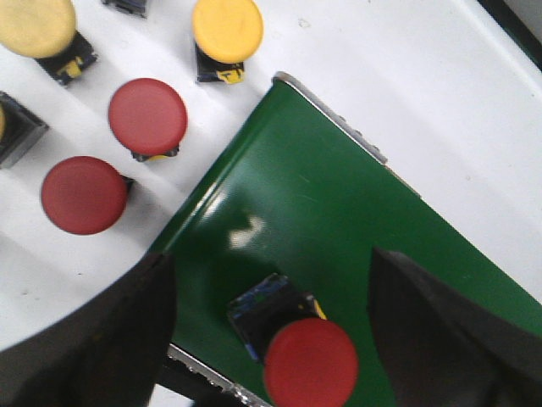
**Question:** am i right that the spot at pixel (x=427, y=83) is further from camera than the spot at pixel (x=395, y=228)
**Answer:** yep

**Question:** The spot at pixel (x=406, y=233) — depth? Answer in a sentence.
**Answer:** The z-distance from the camera to the spot at pixel (x=406, y=233) is 25.4 cm.

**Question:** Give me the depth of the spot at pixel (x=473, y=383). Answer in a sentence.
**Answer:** The camera sees the spot at pixel (x=473, y=383) at a depth of 7.1 cm.

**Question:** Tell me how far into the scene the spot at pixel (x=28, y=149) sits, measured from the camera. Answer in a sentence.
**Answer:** Looking through the camera, the spot at pixel (x=28, y=149) is about 25.9 cm away.

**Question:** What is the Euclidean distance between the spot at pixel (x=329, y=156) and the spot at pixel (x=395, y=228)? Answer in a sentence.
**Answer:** Taking depth into account, the spot at pixel (x=329, y=156) and the spot at pixel (x=395, y=228) are 6.1 cm apart.

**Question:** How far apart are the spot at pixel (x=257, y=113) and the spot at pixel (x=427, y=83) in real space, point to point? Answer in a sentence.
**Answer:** The spot at pixel (x=427, y=83) lies at a distance from the spot at pixel (x=257, y=113) of about 17.0 cm.

